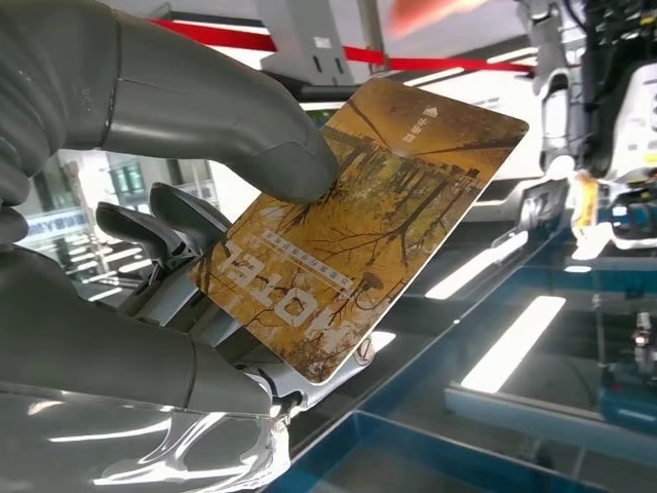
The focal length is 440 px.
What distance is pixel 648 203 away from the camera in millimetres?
1678

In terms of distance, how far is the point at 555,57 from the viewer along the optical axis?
5.122 feet

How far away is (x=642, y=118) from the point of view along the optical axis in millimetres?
1490

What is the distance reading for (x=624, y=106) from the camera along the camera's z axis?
4.928ft

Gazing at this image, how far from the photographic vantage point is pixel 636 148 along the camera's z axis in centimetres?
152.4

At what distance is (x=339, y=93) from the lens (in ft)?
4.181

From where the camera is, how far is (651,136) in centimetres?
149.8

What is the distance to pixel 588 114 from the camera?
1.629 meters
